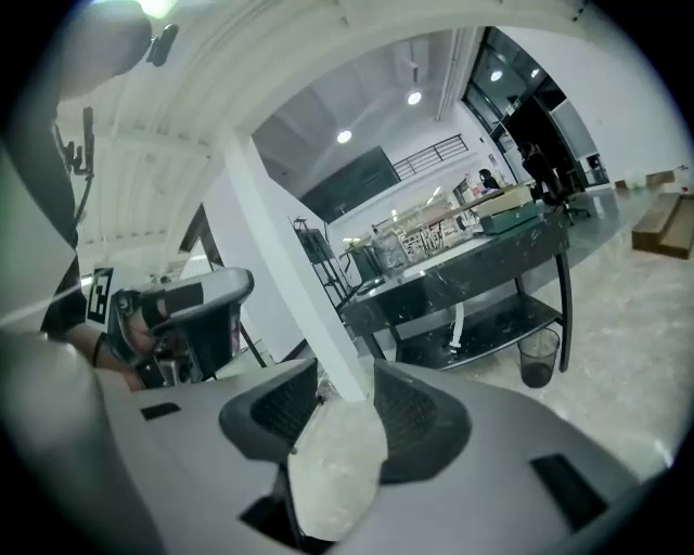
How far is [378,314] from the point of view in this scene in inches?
25.36

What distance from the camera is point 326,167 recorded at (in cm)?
579.8

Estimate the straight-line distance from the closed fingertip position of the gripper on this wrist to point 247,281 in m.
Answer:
0.104

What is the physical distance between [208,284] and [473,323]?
3.878 feet

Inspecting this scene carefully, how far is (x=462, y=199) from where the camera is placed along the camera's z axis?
5219mm

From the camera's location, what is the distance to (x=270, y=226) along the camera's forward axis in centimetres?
105.4

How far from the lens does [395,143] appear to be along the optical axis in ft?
16.838

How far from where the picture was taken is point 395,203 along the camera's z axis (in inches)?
229.29

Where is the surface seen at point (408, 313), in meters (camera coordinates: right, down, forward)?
(0.233, 0.132, 0.605)

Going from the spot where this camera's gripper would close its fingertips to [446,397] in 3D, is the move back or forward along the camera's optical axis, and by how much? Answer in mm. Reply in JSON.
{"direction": "back", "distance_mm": 52}

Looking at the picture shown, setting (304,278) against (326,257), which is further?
(326,257)

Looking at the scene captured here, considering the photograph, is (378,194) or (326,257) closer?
(326,257)

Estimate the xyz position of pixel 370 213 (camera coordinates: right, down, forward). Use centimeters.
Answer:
(87.7, -261.1, 611.8)

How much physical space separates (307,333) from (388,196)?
20.137ft

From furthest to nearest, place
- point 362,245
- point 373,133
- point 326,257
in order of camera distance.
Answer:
point 373,133 → point 362,245 → point 326,257

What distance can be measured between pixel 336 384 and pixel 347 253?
2.923 m

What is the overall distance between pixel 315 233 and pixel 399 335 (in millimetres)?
2303

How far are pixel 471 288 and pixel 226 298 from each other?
0.673 meters

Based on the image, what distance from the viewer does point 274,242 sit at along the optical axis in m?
1.069

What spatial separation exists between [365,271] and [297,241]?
8.537 ft

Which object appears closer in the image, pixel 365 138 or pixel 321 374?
pixel 321 374

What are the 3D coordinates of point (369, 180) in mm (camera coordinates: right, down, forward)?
(823, -3829, 5732)

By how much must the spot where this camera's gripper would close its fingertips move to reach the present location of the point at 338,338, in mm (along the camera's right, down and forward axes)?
(-60, 389, 1074)

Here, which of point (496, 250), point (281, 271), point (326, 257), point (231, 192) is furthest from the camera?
point (326, 257)

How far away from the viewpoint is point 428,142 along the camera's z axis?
4771 mm

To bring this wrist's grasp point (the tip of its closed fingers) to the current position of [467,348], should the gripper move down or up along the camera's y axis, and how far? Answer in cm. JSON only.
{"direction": "down", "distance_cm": 30.7}

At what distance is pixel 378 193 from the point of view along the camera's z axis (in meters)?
5.756
